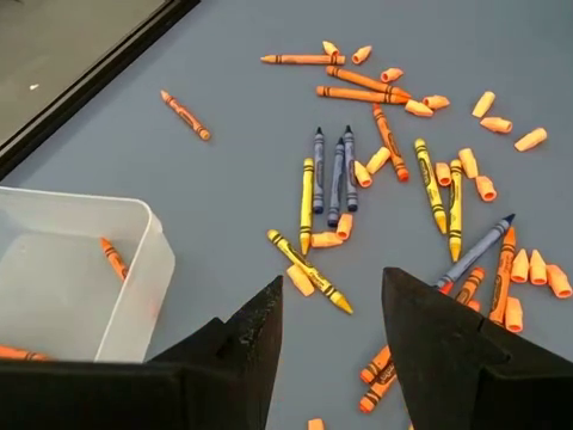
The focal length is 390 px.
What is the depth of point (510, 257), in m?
0.28
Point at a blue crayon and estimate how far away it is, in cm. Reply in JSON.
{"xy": [333, 215], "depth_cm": 31.9}
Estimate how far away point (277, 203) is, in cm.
33.9
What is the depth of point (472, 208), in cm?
31.2
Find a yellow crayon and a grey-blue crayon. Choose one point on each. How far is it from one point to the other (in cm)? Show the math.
Yellow crayon: at (322, 284), depth ≈ 29.1 cm
Grey-blue crayon: at (500, 228), depth ≈ 29.5 cm
Gap across the image ≈ 14.4 cm
Depth gap = 29.5 − 29.1 = 0.4 cm
Total distance = √(gap across the image² + depth gap²) = √(14.4² + 0.4²) = 14.4 cm
